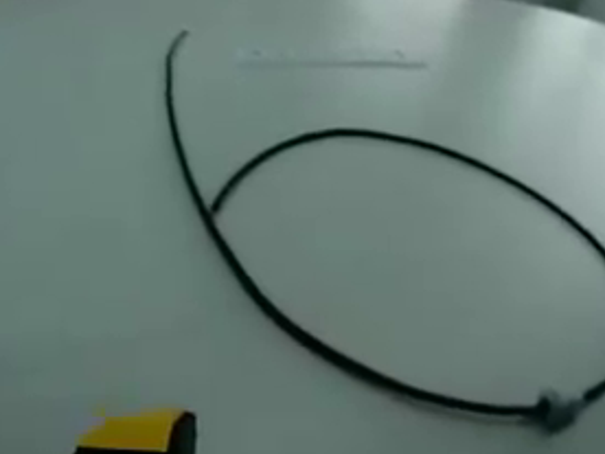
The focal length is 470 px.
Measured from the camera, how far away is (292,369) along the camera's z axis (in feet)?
0.86

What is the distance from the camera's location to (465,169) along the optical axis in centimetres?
45.0

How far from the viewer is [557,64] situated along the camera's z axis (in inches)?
33.08

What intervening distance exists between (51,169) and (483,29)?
90.9cm

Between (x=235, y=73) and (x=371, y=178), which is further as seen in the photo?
(x=235, y=73)

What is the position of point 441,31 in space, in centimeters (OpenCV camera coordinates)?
(25.4, -38.0, 81.3)

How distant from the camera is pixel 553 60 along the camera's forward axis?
851 mm

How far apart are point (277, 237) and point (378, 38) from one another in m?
0.50

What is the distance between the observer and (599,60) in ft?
3.25

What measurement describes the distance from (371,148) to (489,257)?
0.543ft

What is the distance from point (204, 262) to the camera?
315 mm

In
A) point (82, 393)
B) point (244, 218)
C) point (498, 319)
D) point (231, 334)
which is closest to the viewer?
point (82, 393)

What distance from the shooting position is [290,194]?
0.38 meters

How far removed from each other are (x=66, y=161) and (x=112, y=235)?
107 millimetres

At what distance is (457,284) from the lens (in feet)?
1.08

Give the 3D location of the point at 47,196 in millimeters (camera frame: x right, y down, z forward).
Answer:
(-210, -22, 336)

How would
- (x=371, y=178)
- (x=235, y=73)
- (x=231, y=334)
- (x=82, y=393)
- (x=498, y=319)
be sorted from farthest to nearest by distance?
(x=235, y=73) > (x=371, y=178) > (x=498, y=319) > (x=231, y=334) > (x=82, y=393)

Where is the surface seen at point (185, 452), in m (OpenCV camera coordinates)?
(-0.030, 0.052, 0.099)

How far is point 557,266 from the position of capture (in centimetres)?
35.6

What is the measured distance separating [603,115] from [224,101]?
0.64 metres

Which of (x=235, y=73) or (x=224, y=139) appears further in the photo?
(x=235, y=73)

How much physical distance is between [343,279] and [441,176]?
17.7cm

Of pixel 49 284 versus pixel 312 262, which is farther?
pixel 312 262
